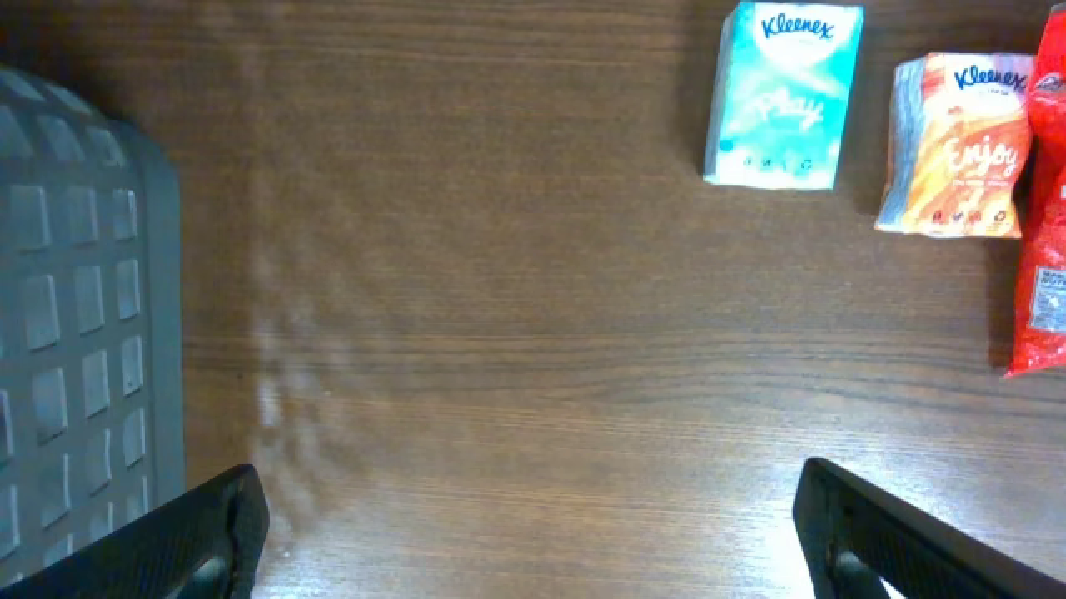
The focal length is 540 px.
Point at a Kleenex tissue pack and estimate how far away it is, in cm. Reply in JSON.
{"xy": [790, 42], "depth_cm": 22.5}
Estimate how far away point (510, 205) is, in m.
0.276
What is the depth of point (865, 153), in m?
0.258
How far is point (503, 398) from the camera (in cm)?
29.4
